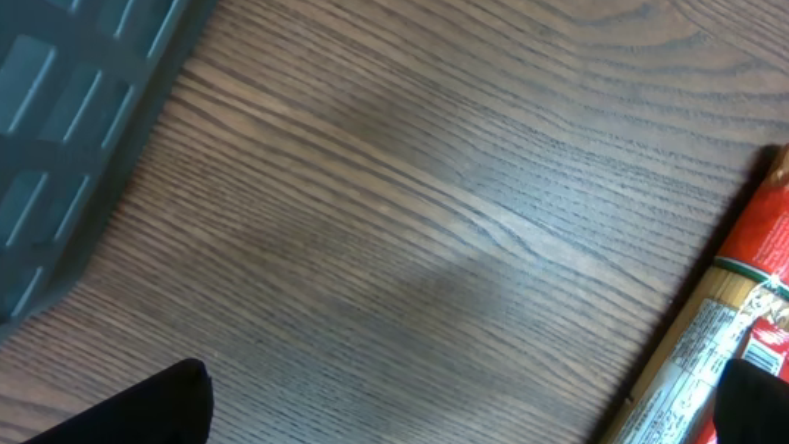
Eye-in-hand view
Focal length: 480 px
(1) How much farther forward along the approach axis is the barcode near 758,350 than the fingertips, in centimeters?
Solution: 8.2
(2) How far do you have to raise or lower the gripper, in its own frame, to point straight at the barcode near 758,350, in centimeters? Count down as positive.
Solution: 6.4
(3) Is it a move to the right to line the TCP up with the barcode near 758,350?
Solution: Yes.
